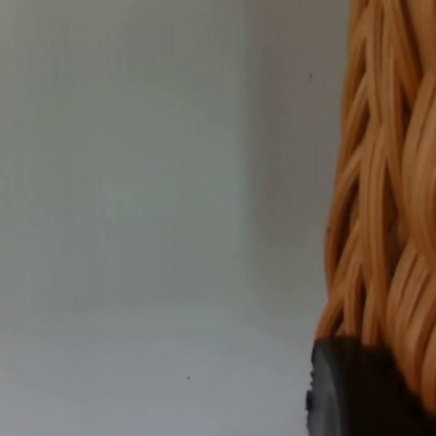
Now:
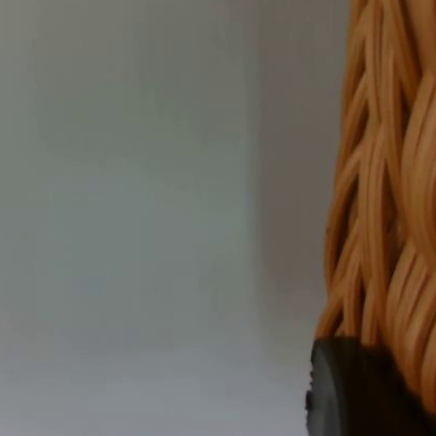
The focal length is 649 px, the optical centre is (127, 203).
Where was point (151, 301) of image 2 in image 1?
[131, 227]
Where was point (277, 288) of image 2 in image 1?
[254, 212]
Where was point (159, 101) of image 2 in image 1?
[131, 27]
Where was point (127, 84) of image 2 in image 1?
[98, 10]
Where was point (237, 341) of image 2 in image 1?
[216, 264]
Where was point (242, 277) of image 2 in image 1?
[219, 202]
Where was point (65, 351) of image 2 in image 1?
[49, 275]
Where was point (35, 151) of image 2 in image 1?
[10, 78]
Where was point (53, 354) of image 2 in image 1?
[38, 278]
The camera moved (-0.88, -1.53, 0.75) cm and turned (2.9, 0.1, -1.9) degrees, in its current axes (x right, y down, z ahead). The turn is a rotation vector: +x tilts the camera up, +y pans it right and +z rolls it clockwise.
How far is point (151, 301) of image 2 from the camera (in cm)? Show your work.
In image 1: (131, 227)
Lens distortion: small
Corrected for the turn = (131, 227) rotated by (-2.9, -0.1, 1.9) degrees = (129, 260)
Disparity in y = 260 - 301 = -41 px
Pixels from centre = 260 - 203 = 57 px
Depth = (focal length · move down - pixels from centre · move ahead) / disparity = (649 · (-1.53) - 57 · 0.75) / (-41) = (-992.97 - 42.75) / (-41) = -1035.72 / (-41) = 25.3 cm
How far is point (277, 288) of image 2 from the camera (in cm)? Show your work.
In image 1: (254, 212)
Lens distortion: small
Corrected for the turn = (254, 212) rotated by (-2.9, -0.1, 1.9) degrees = (252, 249)
Disparity in y = 249 - 288 = -39 px
Pixels from centre = 249 - 203 = 46 px
Depth = (focal length · move down - pixels from centre · move ahead) / disparity = (649 · (-1.53) - 46 · 0.75) / (-39) = (-992.97 - 34.5) / (-39) = -1027.47 / (-39) = 26.3 cm
